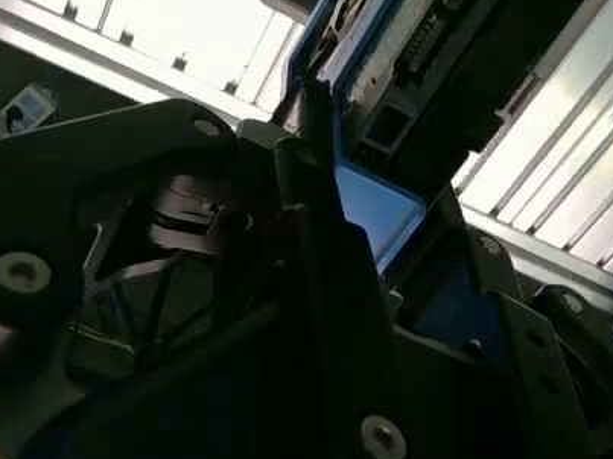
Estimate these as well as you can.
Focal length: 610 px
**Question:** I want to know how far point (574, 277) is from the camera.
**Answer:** 53.8 centimetres

